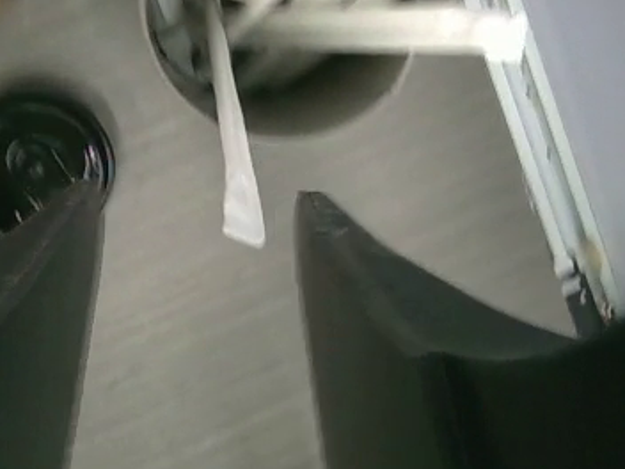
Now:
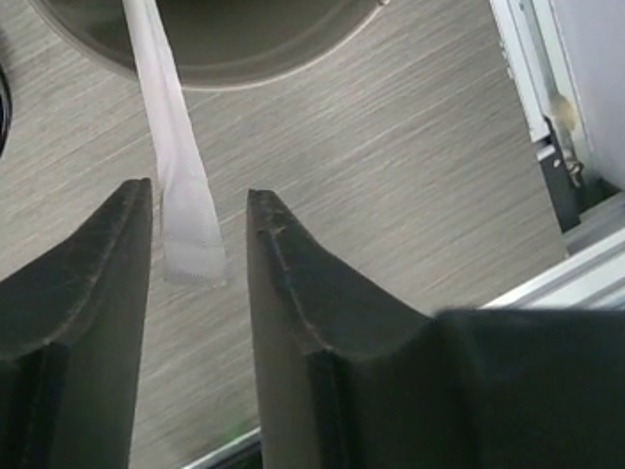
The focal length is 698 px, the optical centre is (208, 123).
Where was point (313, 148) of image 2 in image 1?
hidden
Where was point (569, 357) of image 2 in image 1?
on the gripper
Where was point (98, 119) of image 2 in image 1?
[179, 202]
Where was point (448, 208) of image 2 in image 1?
hidden
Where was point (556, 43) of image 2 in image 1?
[581, 190]
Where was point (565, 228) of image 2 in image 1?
hidden
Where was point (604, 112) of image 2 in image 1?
out of view
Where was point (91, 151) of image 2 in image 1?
[169, 229]
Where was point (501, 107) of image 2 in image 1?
[525, 235]
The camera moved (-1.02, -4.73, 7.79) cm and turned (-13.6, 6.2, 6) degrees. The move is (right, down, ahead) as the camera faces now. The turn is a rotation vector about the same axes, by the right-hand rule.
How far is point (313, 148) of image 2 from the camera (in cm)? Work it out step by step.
In image 1: hidden, so can't triangulate
Depth ≈ 37.9 cm
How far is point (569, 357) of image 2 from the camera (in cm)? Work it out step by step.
In image 1: it moves with the camera, so can't triangulate
Depth ≈ 3.4 cm
